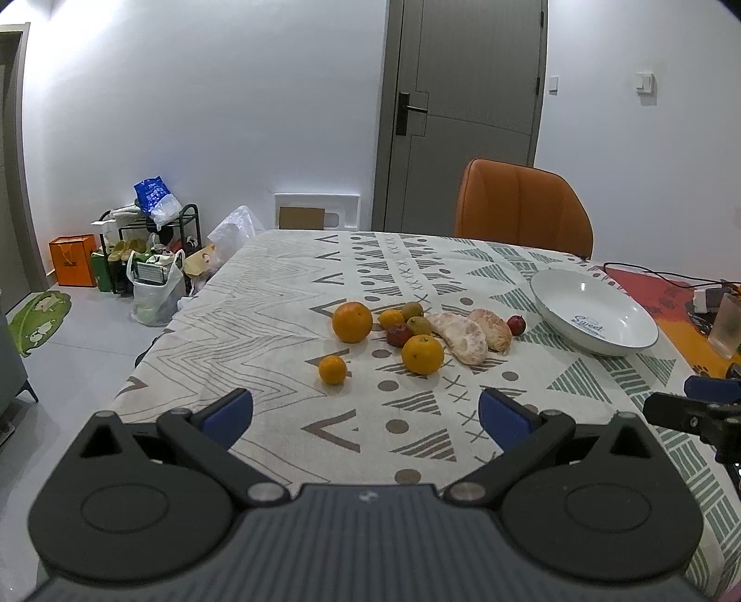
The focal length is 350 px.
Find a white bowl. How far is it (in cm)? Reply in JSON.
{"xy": [587, 310], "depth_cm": 44.9}
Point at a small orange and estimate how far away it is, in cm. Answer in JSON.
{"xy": [353, 318], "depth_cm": 34.3}
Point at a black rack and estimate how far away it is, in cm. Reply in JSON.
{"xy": [189, 214], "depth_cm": 173.0}
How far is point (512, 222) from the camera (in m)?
0.92
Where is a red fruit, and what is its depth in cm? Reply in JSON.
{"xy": [515, 322], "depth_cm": 38.4}
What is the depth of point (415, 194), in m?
1.79
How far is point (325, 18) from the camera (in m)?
1.28
